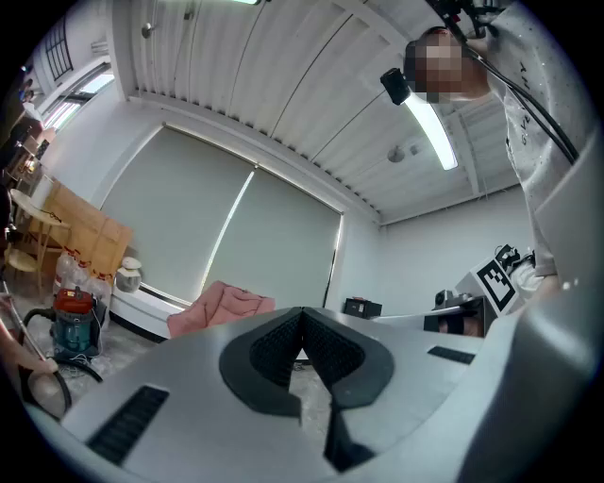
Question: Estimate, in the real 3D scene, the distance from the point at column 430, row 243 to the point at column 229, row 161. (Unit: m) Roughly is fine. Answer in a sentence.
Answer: Taking depth into account, the point at column 430, row 243 and the point at column 229, row 161 are 3.4 metres apart.

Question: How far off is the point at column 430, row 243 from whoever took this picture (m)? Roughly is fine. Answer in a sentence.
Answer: As far as I can tell, the point at column 430, row 243 is 1.9 metres from the camera.

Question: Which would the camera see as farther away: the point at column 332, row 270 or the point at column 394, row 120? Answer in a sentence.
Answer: Of the point at column 332, row 270 and the point at column 394, row 120, the one with the larger depth is the point at column 332, row 270.

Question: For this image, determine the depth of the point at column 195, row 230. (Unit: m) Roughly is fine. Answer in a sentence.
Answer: The estimated depth of the point at column 195, row 230 from the camera is 1.4 metres.

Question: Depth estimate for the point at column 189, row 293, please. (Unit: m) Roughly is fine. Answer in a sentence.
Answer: In camera coordinates, the point at column 189, row 293 has a depth of 1.3 metres.

